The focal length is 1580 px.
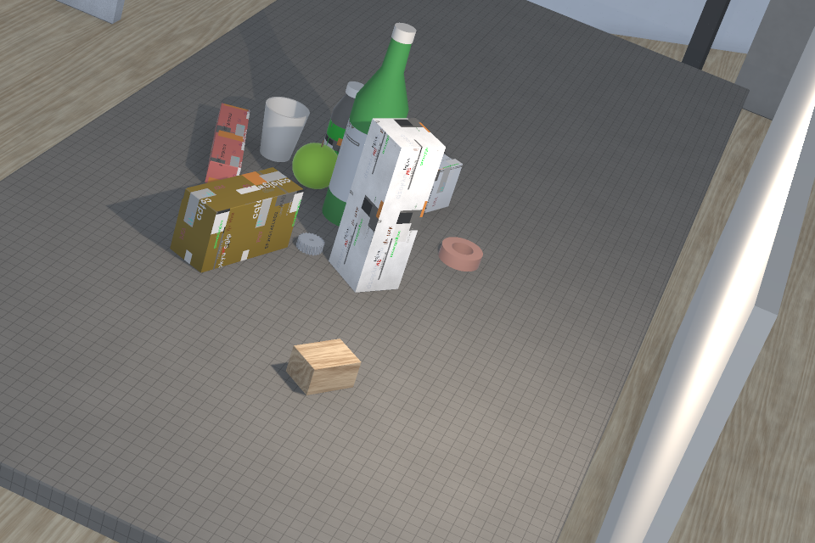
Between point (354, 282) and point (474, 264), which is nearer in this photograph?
point (354, 282)

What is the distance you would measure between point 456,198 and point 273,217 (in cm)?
41.9

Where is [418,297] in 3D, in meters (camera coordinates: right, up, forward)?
(0.014, -0.035, 2.135)

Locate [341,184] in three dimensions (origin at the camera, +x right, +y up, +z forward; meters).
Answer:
(-0.092, 0.122, 2.212)

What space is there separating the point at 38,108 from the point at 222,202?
5.565ft

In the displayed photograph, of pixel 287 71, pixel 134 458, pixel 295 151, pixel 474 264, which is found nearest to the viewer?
pixel 134 458

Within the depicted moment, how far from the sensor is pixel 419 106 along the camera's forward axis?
8.765ft

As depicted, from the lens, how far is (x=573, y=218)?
2476 millimetres

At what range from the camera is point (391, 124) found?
2.039 m

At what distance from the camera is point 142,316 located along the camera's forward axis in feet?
6.268

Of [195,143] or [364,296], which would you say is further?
[195,143]

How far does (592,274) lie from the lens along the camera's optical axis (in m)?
2.335

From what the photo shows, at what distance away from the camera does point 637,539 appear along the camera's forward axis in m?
1.498

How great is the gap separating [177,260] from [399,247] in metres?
0.291

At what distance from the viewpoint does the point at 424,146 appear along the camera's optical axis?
201.0 centimetres

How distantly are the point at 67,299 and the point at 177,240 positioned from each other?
0.199 m

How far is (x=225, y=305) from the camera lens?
198.2 centimetres
